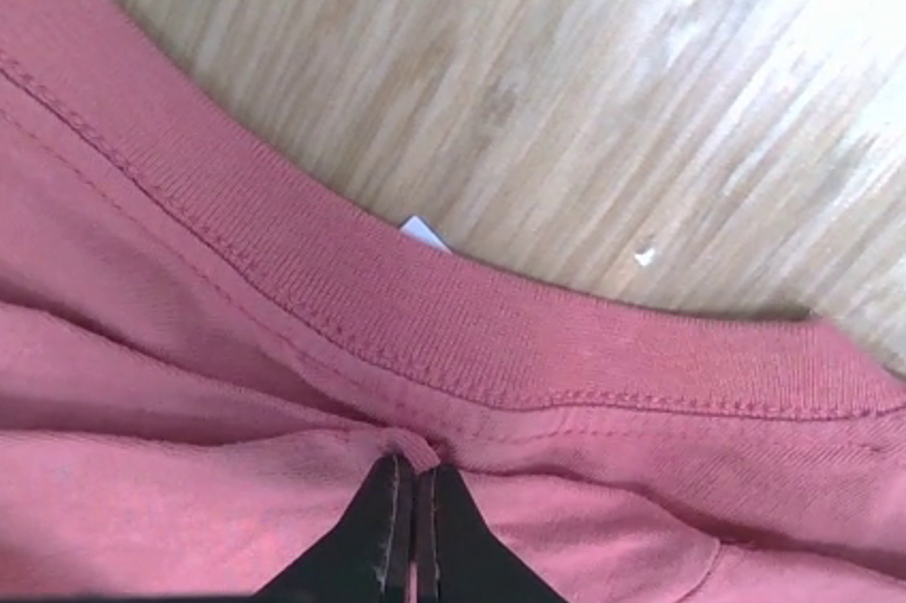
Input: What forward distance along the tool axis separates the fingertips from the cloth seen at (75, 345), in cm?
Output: 2.0 centimeters
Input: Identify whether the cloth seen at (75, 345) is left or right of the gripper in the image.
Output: left
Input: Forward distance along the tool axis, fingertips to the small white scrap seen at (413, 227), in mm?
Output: 31 millimeters
